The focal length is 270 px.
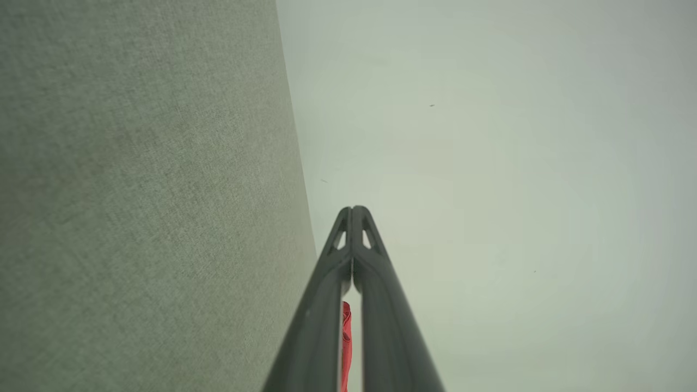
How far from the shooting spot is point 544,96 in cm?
44.3
